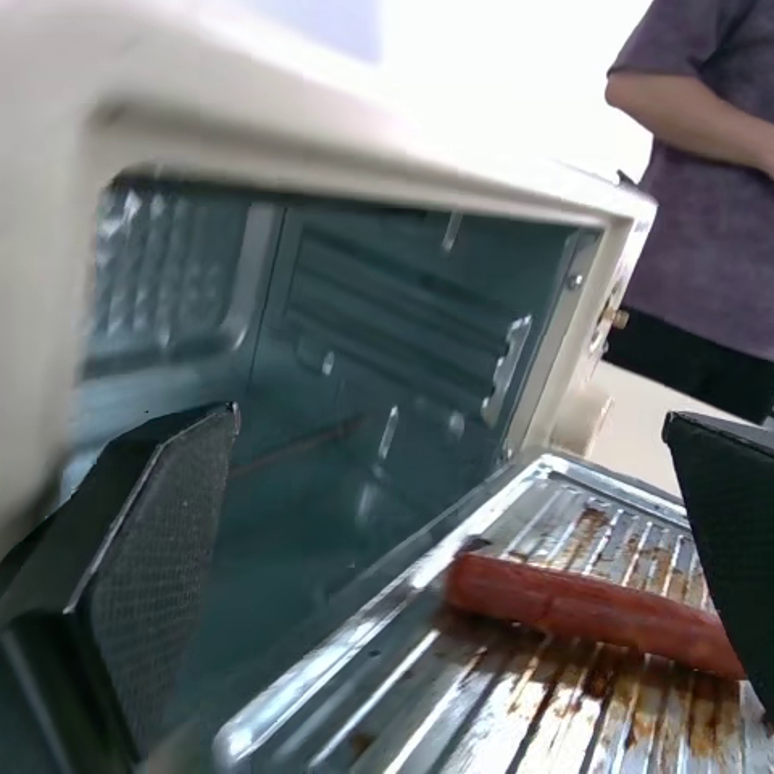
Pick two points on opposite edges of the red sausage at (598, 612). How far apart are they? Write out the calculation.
True size ≈ 2.0 cm
Edges: (593, 638), (606, 582)
Apparent size = sqrt((606 - 593)^2 + (638 - 582)^2) = 57 px
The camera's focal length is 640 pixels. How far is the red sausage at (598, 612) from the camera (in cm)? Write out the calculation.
Distance = focal length * true size / apparent size = 640 * 2.0 / 57 = 22.5 cm
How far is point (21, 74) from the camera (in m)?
0.070
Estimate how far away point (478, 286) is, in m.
0.344
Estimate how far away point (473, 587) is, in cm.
21.7
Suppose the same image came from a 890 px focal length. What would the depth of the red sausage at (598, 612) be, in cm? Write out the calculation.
Distance = focal length * true size / apparent size = 890 * 2.0 / 57 = 31.2 cm
